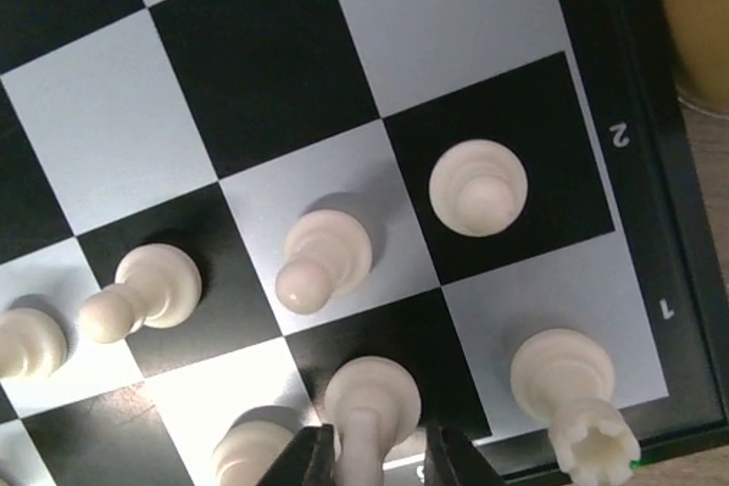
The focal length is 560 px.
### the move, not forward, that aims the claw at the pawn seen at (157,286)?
left by 0.039 m, up by 0.025 m

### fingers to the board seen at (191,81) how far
0.073 m

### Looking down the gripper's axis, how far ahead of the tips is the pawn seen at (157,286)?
0.015 m

